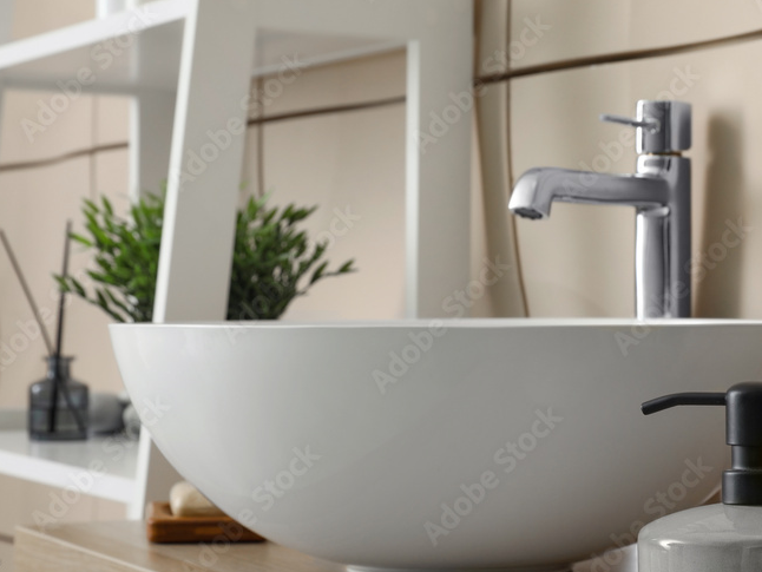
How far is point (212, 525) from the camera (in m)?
1.565
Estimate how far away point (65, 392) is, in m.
2.219
